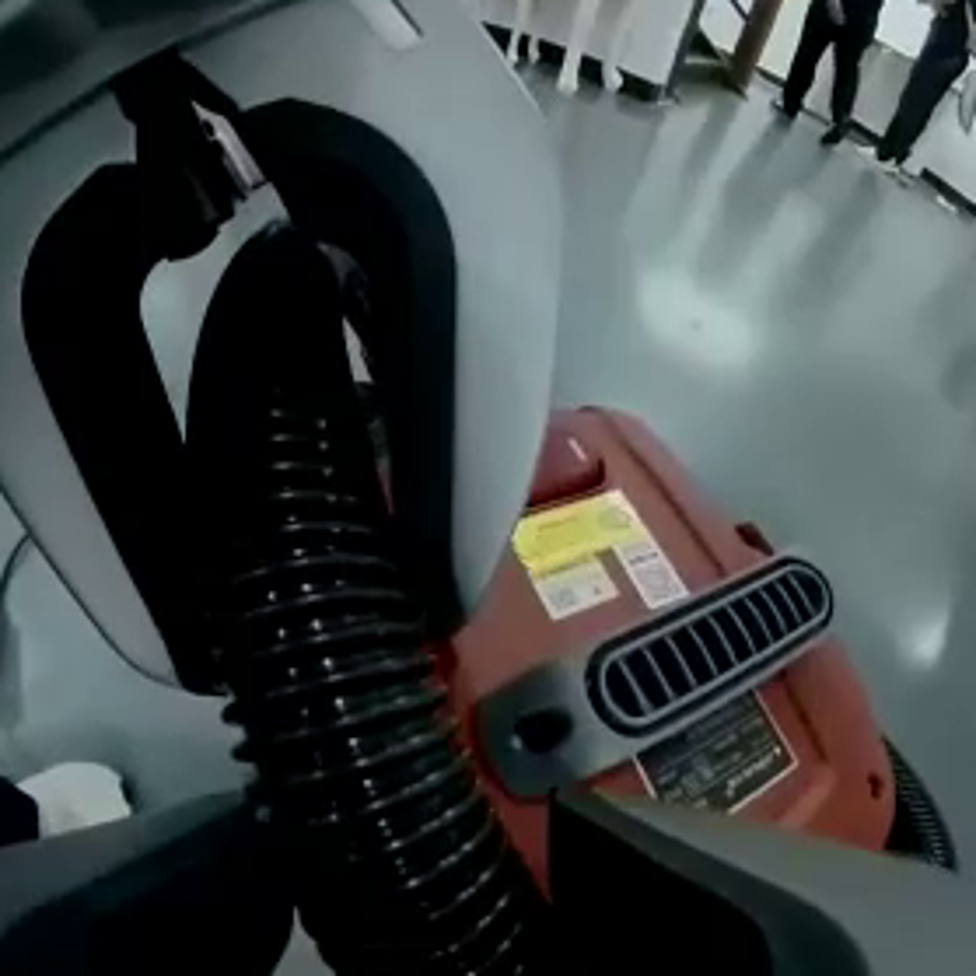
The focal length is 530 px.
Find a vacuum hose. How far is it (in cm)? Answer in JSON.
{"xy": [414, 897], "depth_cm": 5.2}
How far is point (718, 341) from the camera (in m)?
0.971
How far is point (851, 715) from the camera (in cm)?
16.7
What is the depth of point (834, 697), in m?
0.171
